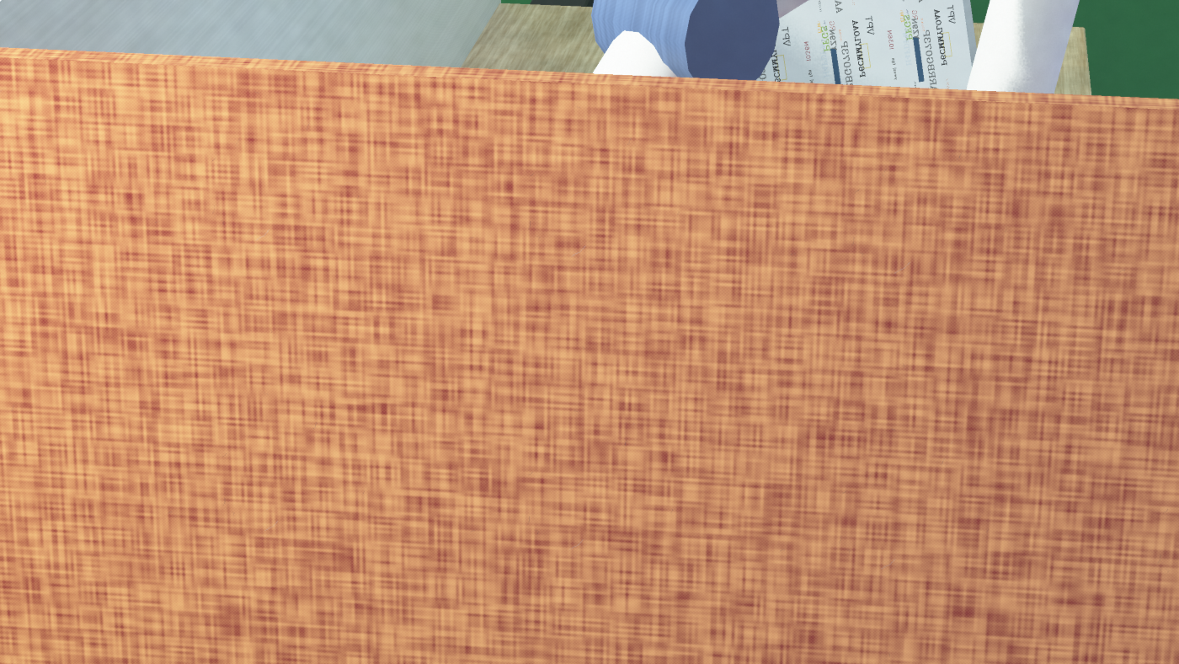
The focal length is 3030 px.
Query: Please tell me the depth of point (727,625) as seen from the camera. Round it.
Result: 173 centimetres.
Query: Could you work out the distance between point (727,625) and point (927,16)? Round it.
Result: 138 centimetres.
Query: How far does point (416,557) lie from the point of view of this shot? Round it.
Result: 174 centimetres.
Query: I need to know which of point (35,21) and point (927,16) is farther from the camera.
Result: Point (927,16).
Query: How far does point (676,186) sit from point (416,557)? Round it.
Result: 27 centimetres.
